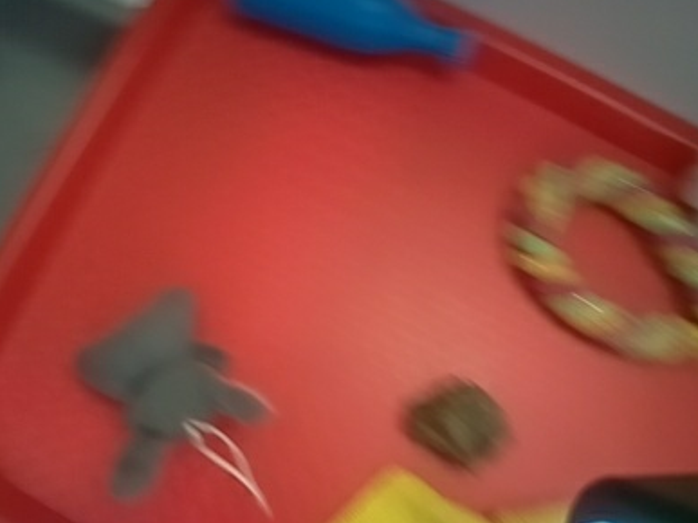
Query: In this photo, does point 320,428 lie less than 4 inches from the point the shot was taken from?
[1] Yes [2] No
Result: 2
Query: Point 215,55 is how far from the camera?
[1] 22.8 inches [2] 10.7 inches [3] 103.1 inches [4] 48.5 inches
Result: 2
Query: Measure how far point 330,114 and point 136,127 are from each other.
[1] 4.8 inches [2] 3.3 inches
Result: 2
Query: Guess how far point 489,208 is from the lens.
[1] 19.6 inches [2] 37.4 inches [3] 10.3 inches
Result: 3
